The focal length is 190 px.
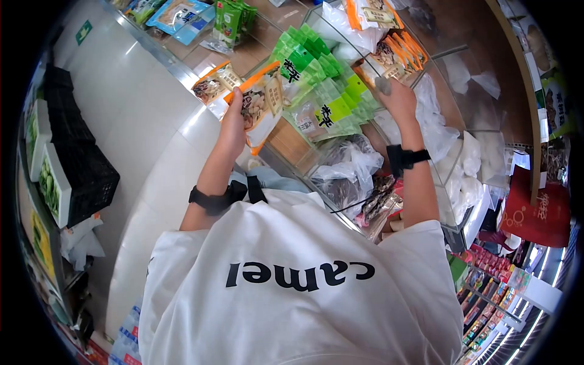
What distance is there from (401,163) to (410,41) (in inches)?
15.89

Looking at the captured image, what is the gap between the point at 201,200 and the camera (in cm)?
27.0

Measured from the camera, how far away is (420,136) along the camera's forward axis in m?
0.30

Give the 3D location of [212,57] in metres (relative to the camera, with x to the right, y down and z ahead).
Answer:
(-0.301, -0.434, 0.499)

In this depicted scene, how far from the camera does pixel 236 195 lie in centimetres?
31.9

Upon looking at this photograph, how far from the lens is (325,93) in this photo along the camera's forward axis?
41.4cm

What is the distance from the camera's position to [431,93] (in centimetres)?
47.1

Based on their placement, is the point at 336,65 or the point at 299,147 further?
the point at 299,147

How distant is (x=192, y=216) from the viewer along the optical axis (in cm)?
27.3

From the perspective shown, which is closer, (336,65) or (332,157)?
(336,65)

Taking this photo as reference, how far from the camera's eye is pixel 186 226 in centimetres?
27.3

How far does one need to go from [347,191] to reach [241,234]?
0.41 metres

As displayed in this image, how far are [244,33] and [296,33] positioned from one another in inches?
11.42

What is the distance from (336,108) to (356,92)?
2.74 inches

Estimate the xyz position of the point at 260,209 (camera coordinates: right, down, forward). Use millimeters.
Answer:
(-59, 44, 290)

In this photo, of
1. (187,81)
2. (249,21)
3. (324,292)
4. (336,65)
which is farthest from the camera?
(187,81)

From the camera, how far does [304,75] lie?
418mm

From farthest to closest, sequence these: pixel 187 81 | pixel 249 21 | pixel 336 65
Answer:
pixel 187 81, pixel 249 21, pixel 336 65

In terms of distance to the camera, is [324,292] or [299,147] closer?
[324,292]

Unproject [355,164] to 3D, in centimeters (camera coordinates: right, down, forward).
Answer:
(17.6, -5.1, 55.6)

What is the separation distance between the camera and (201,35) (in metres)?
0.45

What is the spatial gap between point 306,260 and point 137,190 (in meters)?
1.36

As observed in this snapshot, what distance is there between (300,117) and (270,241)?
1.429 feet
